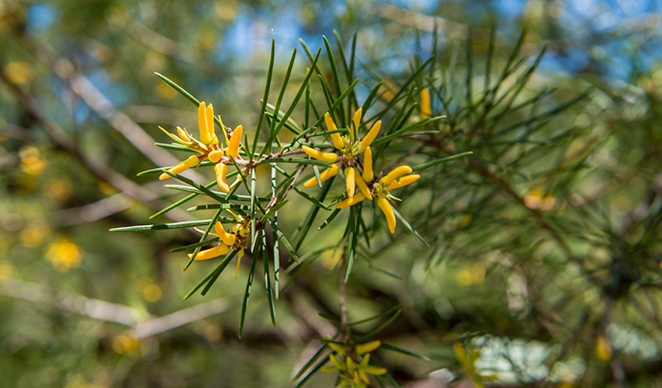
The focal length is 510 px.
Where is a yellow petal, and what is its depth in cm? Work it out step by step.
Location: (211, 253)
Edge pixels: (189, 258), (229, 247)
Size in the image = √((229 − 189)² + (258 − 247)²) = 41 px
Real size ≈ 1.1 cm
Depth = focal length × real size / size in the image = 510 × 1.1 / 41 = 13.7 cm
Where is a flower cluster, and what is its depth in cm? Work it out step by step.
Location: (365, 171)
Edge pixels: (324, 115), (394, 231)
Size in the image = √((394 − 324)² + (231 − 115)²) = 135 px
Real size ≈ 4.0 cm
Depth = focal length × real size / size in the image = 510 × 4.0 / 135 = 15.1 cm
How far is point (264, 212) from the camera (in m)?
0.148
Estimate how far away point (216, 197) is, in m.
0.137
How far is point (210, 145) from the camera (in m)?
0.143
